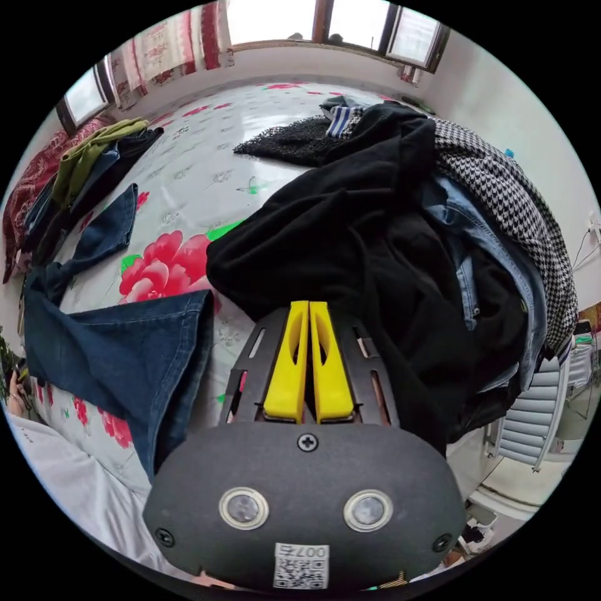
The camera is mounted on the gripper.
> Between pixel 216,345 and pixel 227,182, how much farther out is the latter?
7.4 centimeters
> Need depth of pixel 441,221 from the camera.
20.7 centimeters
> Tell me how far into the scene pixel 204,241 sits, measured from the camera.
21.9 centimeters
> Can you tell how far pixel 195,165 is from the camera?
27.0 centimeters
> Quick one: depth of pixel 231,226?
22.6 centimeters
